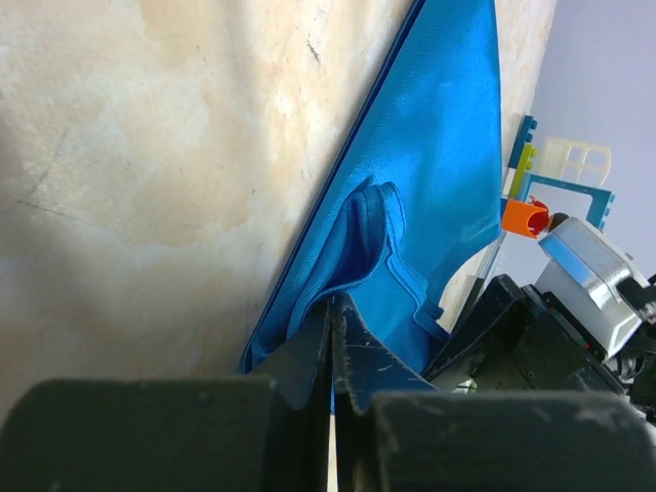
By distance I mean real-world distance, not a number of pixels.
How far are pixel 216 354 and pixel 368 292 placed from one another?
8.9cm

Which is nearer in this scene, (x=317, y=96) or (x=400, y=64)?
(x=317, y=96)

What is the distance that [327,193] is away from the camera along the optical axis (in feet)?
0.452

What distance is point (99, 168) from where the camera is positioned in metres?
0.069

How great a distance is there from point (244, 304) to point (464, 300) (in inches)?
18.54

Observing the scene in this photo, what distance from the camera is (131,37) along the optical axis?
2.63 inches

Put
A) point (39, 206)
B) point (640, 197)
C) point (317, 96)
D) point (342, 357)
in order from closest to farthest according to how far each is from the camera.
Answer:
1. point (39, 206)
2. point (342, 357)
3. point (317, 96)
4. point (640, 197)

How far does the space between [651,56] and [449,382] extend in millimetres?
501

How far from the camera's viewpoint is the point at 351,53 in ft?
0.412

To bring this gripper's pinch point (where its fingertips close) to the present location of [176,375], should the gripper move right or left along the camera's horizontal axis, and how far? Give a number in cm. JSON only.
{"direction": "left", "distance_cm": 3.6}

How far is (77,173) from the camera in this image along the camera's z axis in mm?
65

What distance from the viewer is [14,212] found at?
0.059 meters

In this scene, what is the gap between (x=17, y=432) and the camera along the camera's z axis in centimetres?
3.2

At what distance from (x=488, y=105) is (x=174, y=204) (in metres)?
0.200

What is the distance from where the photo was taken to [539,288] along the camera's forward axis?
0.283 m

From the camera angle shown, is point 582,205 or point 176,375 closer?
point 176,375

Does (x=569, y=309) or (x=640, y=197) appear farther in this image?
(x=640, y=197)

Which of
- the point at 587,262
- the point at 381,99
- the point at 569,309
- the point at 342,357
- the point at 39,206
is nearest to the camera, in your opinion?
the point at 39,206

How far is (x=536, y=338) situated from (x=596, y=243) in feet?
0.246

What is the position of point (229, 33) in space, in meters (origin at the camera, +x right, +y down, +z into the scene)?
(-0.019, -0.040, 0.083)

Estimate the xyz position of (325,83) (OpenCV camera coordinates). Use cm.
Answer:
(-0.1, -4.4, 11.8)

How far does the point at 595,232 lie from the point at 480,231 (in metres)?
0.078

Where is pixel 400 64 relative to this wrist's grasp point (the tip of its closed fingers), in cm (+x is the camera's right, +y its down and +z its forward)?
(2.4, -8.3, 0.4)

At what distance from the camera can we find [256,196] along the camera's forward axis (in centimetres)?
10.6

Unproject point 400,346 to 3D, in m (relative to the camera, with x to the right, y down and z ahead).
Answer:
(0.043, 0.060, 0.262)

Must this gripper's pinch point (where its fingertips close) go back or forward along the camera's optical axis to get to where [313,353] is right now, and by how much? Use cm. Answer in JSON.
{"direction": "back", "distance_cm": 5.7}

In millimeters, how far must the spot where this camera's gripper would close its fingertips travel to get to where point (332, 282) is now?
7
